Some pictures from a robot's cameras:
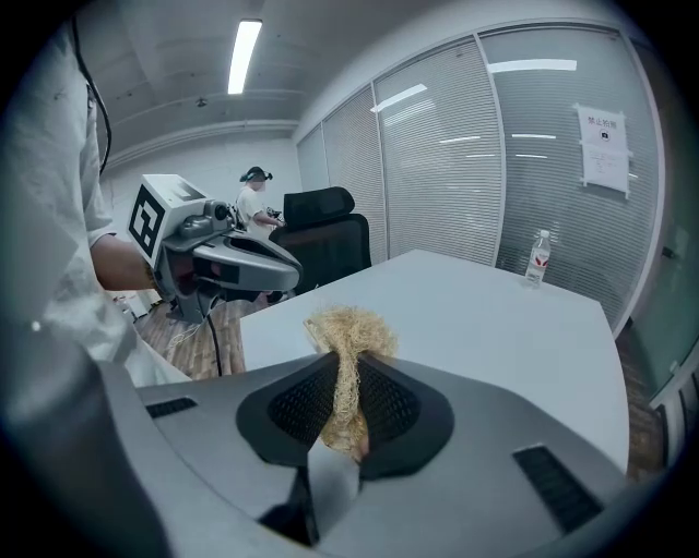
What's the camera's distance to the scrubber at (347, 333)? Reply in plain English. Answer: It's roughly 11.4 cm from the lens.
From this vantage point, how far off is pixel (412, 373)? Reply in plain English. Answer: That's 7.0 cm.
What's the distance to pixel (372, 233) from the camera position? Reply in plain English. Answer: I'd estimate 175.9 cm.
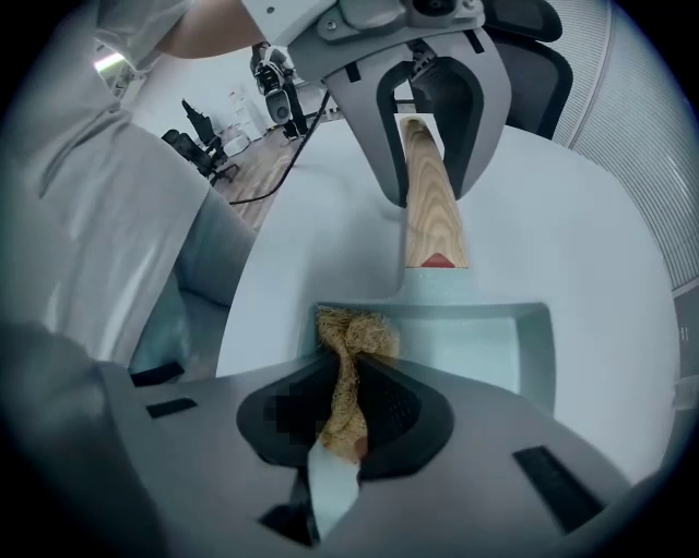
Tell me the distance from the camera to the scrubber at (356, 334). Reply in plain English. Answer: The scrubber at (356, 334) sits about 11.1 cm away.
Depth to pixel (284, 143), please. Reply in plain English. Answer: 196.8 cm from the camera.
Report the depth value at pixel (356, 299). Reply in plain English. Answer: Close to 13.3 cm.
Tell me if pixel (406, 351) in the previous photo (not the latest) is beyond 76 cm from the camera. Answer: No.
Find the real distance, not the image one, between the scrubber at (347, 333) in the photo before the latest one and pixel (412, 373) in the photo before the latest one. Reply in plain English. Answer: 5.5 cm or so.
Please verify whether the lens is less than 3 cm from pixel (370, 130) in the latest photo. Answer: No.
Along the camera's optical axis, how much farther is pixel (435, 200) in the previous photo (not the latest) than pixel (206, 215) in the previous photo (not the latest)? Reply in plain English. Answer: It's 97.6 cm farther away.
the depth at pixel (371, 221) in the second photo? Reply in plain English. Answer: Approximately 16.1 cm.
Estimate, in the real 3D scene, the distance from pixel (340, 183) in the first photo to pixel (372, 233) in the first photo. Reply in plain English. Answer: I get 80.8 cm.
